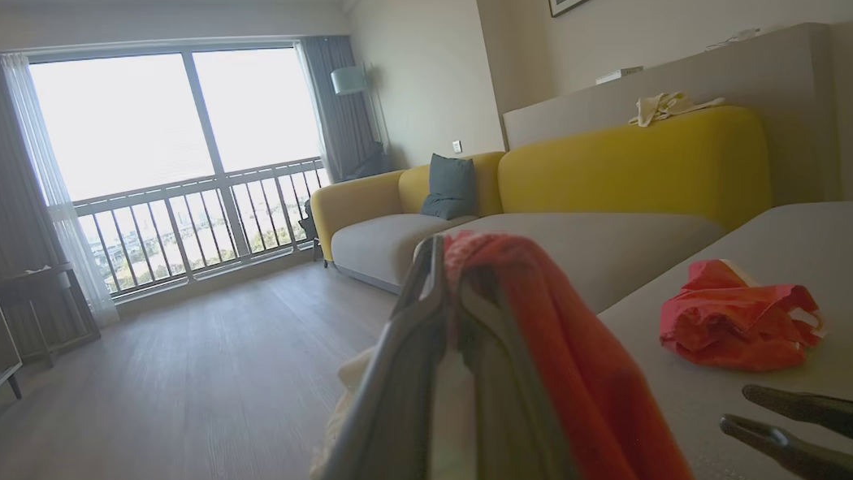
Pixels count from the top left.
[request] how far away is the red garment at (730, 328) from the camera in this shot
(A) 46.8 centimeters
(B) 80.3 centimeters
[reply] (A)
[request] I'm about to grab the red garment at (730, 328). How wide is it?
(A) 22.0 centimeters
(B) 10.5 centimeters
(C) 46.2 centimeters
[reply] (B)
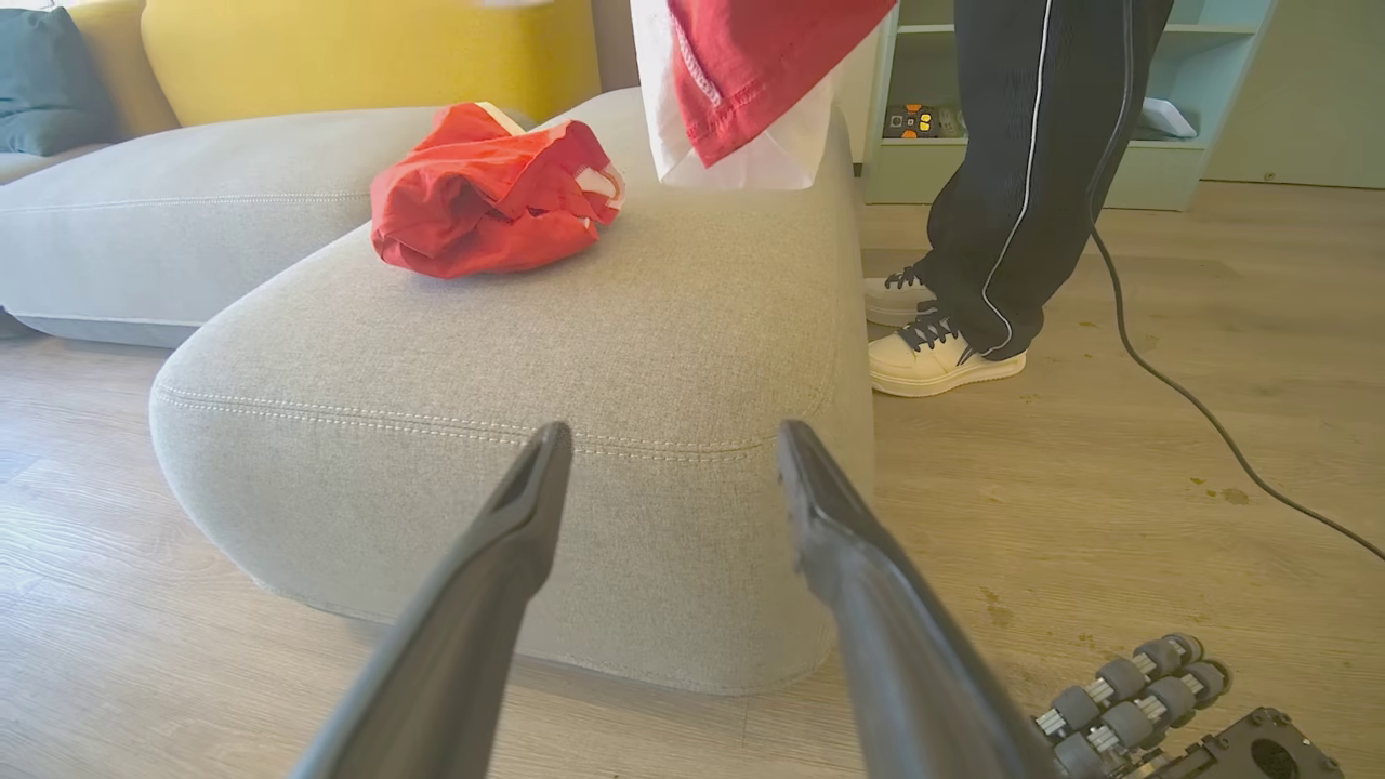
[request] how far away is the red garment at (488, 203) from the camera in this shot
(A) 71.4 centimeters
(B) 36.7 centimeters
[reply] (B)
